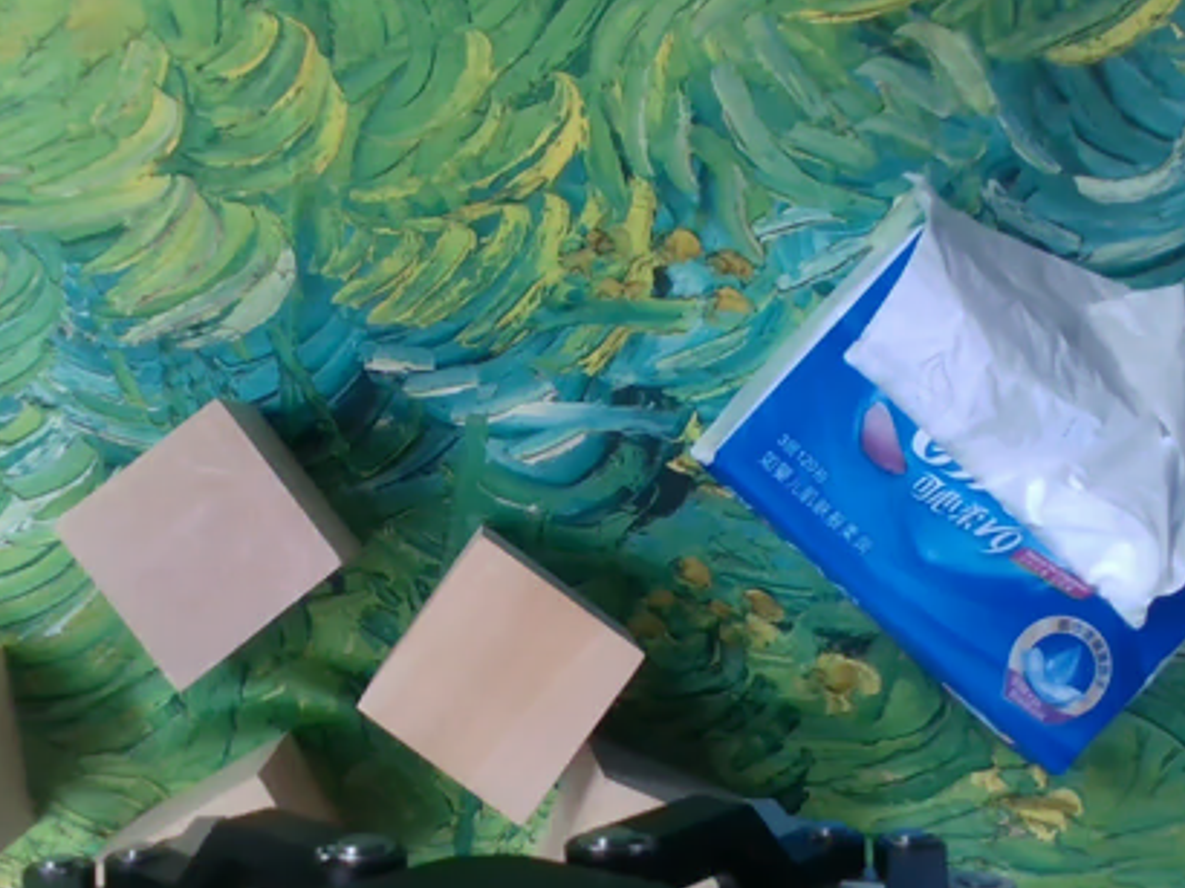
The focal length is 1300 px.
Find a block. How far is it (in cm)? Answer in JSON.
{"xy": [206, 536], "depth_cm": 36.6}
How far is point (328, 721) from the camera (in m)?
0.422
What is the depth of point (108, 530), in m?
0.365
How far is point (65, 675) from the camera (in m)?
0.420
